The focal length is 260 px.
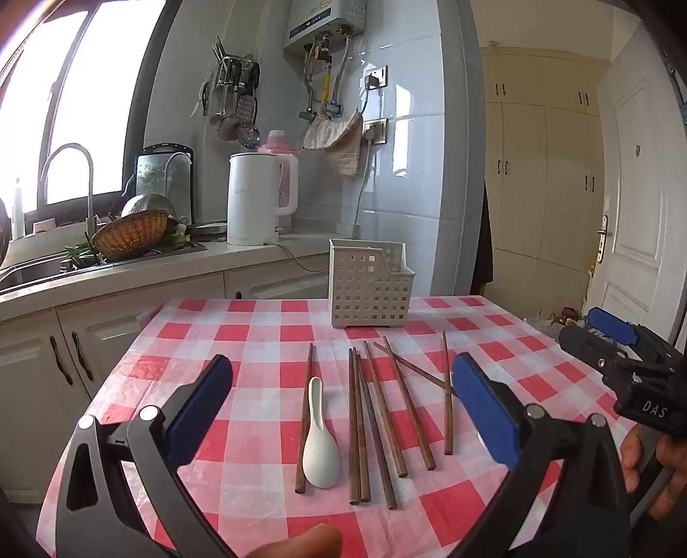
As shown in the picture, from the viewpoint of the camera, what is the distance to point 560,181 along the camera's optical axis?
1.542 metres

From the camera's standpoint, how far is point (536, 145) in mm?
1599

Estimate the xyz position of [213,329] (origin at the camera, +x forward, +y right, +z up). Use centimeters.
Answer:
(42.0, -22.6, -8.3)

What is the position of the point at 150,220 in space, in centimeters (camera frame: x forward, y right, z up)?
(47.8, -43.9, 14.1)

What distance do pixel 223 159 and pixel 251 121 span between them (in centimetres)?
17.9

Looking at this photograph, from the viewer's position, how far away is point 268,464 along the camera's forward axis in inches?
7.68

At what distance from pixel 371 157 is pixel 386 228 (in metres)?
0.240

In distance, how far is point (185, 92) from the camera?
735 millimetres

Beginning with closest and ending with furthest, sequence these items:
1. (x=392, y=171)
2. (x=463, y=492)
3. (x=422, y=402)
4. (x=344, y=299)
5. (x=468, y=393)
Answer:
1. (x=468, y=393)
2. (x=463, y=492)
3. (x=422, y=402)
4. (x=344, y=299)
5. (x=392, y=171)

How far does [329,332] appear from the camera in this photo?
453 mm

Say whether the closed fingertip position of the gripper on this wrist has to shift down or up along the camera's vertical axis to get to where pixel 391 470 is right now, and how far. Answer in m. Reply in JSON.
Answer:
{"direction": "down", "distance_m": 0.137}

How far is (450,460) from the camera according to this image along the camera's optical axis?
203 millimetres

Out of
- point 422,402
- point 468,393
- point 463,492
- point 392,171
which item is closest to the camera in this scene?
point 468,393

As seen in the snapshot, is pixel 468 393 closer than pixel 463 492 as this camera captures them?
Yes

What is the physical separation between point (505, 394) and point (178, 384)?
1.141ft

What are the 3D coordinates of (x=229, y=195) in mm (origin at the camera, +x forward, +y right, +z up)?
(642, -302, 234)

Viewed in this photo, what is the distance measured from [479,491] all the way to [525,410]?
190 mm

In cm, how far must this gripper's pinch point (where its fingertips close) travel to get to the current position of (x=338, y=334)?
32.1

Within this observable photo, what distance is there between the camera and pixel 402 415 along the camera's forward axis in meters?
0.269

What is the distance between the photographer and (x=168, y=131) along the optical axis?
779mm

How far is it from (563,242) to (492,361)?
6.919 ft

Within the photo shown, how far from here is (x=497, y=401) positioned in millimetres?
73

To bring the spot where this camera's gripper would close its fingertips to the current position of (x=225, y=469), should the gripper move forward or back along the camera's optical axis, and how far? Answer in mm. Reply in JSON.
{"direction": "forward", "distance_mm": 48}

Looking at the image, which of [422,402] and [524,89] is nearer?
[422,402]

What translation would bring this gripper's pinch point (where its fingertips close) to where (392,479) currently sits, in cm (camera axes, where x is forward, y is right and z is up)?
(5.6, 4.5, -14.2)

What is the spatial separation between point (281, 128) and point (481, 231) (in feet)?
2.887

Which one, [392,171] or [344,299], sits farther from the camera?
[392,171]
